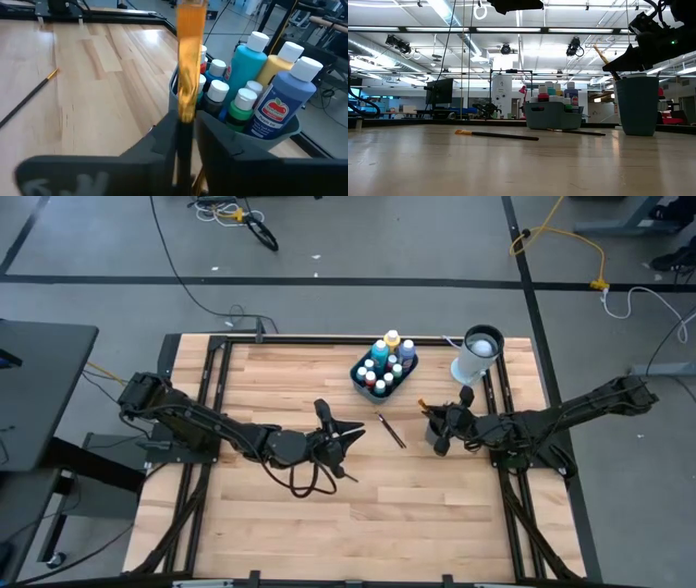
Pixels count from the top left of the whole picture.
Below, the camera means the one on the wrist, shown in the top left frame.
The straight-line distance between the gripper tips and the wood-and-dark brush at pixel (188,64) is 4.3 centimeters.
